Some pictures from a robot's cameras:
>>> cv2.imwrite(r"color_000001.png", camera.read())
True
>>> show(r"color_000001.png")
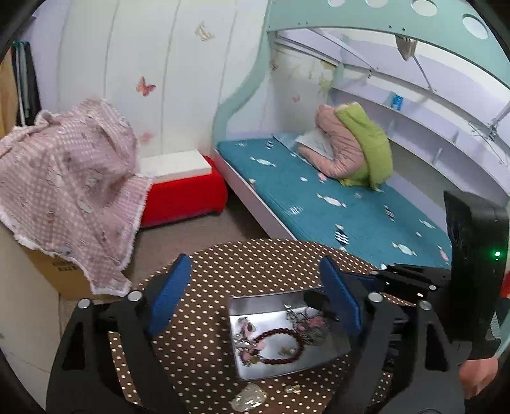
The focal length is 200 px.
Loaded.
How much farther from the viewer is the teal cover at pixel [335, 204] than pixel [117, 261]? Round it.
Looks like 0.38 m.
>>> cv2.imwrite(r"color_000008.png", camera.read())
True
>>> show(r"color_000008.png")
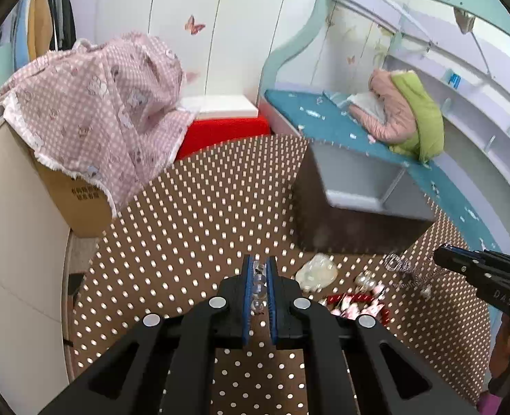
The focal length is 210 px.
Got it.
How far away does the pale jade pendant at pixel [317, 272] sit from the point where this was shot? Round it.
The camera is 0.18 m from the pale jade pendant at pixel [317, 272].
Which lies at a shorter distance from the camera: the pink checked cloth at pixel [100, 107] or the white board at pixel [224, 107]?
The pink checked cloth, it seems.
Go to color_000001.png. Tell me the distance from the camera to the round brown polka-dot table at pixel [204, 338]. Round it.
Estimated at 0.20 m.
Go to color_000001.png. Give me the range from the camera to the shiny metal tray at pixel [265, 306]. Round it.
Roughly 0.22 m from the viewpoint.
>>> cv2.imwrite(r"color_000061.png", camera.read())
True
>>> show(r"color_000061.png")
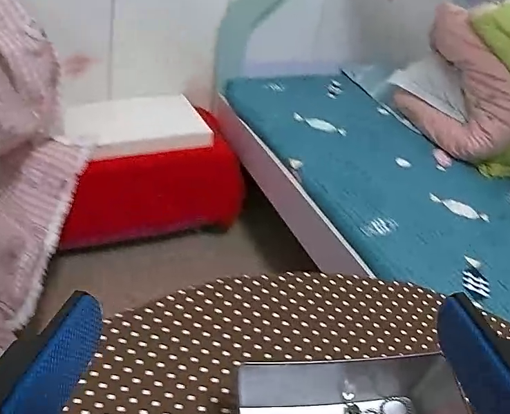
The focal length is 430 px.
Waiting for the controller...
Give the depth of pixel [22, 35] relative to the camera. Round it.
Roughly 0.87 m.
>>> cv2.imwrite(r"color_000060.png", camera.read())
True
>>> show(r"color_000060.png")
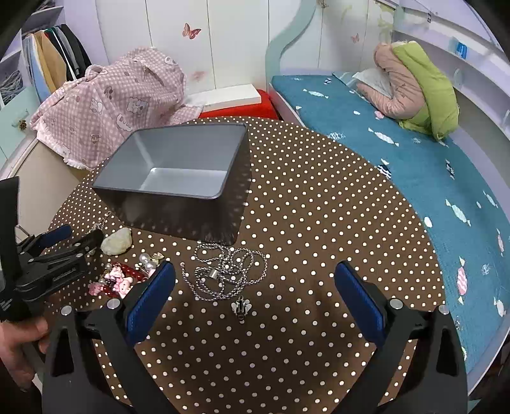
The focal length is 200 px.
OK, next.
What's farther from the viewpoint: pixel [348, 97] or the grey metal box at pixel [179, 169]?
Pixel [348, 97] is further away.
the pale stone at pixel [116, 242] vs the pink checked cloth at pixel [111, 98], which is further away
The pink checked cloth lies farther out.
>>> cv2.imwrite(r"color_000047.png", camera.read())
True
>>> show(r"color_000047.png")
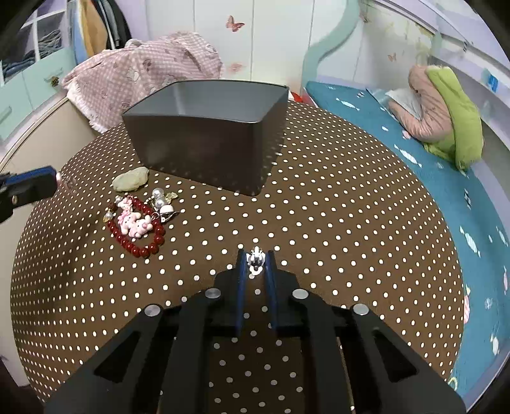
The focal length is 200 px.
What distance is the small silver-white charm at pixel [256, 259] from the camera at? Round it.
The camera is 0.12 m from the small silver-white charm at pixel [256, 259].
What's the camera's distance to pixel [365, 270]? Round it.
0.12 m, roughly.
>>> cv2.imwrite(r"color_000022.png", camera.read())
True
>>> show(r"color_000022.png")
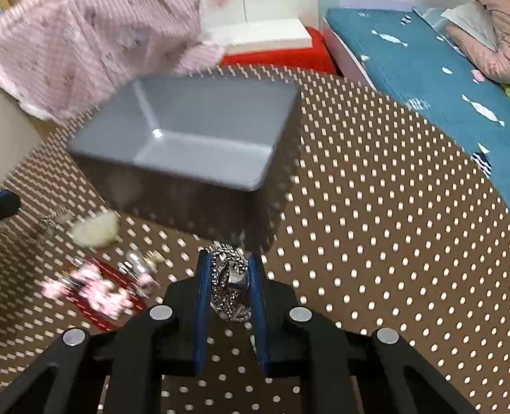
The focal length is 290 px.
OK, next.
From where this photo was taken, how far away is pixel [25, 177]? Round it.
The depth is 0.26 m.
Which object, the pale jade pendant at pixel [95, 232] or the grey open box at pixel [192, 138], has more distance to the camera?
The grey open box is further.
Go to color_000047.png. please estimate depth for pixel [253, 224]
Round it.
Somewhere near 0.15 m.
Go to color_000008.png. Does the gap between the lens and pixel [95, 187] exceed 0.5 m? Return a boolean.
True
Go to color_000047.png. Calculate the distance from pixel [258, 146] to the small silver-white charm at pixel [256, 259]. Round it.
0.08 m or so.
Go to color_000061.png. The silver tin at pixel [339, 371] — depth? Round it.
Maybe 0.25 m.
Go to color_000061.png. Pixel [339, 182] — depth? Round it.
That's 1.06 m.
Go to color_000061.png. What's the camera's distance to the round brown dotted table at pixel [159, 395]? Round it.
Looks like 0.28 m.
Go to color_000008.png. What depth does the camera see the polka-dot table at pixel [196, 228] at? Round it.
0.20 m or so.
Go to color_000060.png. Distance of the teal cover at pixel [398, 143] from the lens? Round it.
Looks like 0.72 m.
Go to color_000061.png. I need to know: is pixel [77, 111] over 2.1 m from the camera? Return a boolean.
False
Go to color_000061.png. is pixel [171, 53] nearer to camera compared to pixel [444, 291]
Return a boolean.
False
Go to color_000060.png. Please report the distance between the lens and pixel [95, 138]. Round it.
It's roughly 0.58 m from the lens.
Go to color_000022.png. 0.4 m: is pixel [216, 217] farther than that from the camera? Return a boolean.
False
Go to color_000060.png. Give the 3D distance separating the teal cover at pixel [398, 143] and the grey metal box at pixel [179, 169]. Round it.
Somewhere around 0.96 m.
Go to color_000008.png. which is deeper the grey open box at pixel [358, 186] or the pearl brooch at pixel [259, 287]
The grey open box, it's more distant.
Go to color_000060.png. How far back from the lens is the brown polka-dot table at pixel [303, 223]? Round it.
Looks like 0.19 m.
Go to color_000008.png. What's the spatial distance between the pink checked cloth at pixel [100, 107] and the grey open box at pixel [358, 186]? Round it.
Close to 0.68 m.
